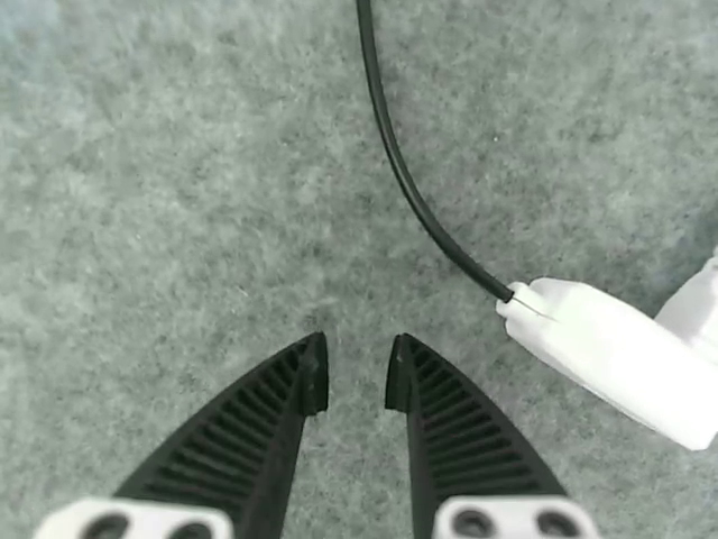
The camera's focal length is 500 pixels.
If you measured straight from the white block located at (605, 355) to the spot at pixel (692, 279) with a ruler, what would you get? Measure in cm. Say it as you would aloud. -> Four centimetres.
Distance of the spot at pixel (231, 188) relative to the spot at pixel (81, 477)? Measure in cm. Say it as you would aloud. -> Nine centimetres.
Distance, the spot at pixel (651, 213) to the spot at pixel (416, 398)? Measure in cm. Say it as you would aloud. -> Nine centimetres.
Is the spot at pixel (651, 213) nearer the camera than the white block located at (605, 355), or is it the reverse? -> The white block located at (605, 355).
